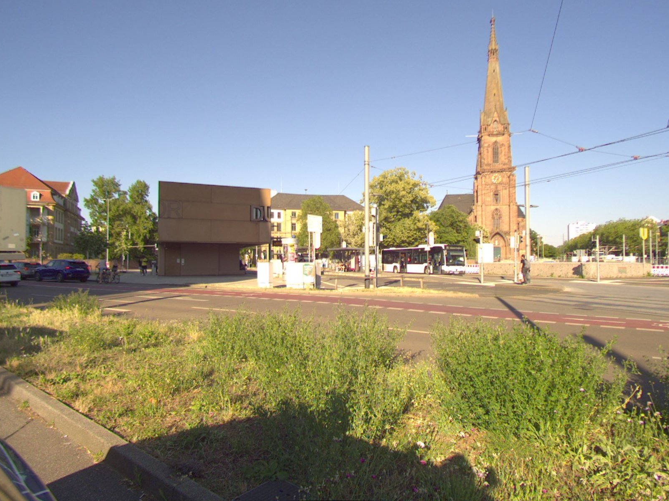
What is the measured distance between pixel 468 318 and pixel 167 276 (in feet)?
104

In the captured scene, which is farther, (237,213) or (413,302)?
(237,213)

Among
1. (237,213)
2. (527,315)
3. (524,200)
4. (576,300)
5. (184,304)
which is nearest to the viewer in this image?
(527,315)

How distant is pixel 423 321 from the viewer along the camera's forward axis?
1029 centimetres

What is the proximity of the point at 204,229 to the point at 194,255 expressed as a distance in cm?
414

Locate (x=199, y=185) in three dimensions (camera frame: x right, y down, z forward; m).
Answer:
(-11.16, -5.20, 34.41)

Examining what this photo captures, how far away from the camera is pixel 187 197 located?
34071 mm

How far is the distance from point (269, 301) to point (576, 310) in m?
10.1

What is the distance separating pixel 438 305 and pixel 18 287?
1015 inches

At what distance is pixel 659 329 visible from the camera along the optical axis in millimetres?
9076

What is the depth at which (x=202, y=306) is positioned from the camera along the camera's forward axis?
14.0 metres

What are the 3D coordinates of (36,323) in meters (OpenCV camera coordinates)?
(-6.52, 1.55, 9.18)

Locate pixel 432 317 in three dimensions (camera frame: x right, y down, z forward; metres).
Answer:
(2.58, 1.72, 10.93)

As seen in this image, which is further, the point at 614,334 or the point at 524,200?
the point at 524,200

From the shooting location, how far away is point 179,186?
1332 inches

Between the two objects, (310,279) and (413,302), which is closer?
(413,302)

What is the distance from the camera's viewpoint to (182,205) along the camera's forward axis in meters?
33.9

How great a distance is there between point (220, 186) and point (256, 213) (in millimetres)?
3679

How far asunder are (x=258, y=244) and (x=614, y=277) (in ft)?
102

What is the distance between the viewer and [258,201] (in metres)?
36.3

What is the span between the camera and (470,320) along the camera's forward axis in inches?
412

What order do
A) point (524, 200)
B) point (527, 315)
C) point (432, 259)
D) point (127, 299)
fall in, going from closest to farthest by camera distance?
point (527, 315) < point (127, 299) < point (524, 200) < point (432, 259)

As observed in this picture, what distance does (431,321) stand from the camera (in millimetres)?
10411
